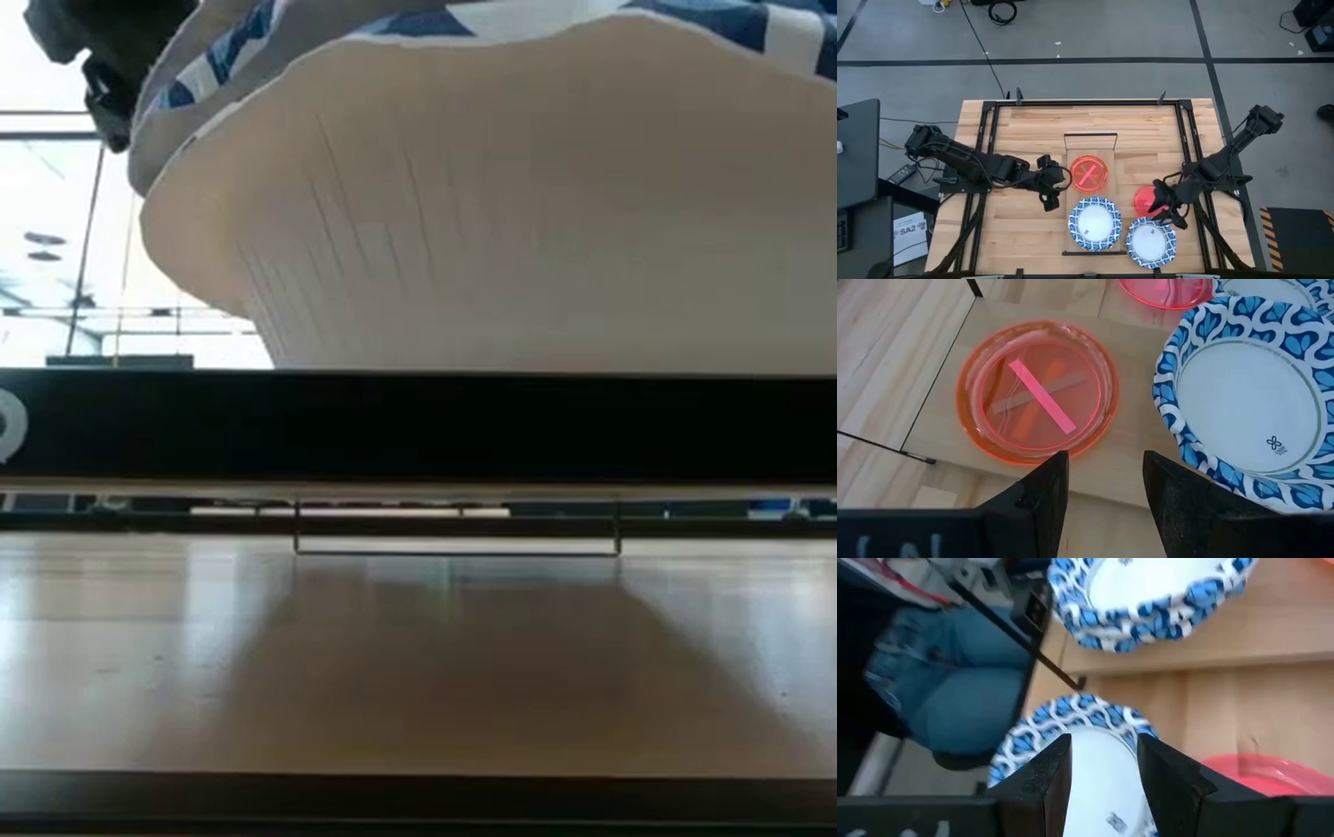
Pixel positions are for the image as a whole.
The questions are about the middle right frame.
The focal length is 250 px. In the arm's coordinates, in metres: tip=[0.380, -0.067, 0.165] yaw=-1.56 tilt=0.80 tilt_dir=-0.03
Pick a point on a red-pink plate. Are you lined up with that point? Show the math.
Red-pink plate: pixel (1038, 391)
Going straight down, the gripper lands at: (1091, 510)
Error right in the picture ≈ -0.056 m
Error up in the picture ≈ 0.107 m
Picture right, in the arm's axes = (cos(yaw), sin(yaw)) = (cos(-1.56), sin(-1.56)) = (0.011, -1.000)
Picture up, in the arm's axes = (-sin(yaw), cos(yaw)) = (1.000, 0.011)
Move = error right × picture right + error up × picture up = -0.056 × (0.011, -1.000) + 0.107 × (1.000, 0.011) = (0.106, 0.057) m
Goal = tip + move = (0.380, -0.067) + (0.106, 0.057) = (0.486, -0.010) m
Distance to move = √(0.106² + 0.057²) = 0.120 m
Lined up (within 0.02 m)? 0.120 ≥ 0.02, so no
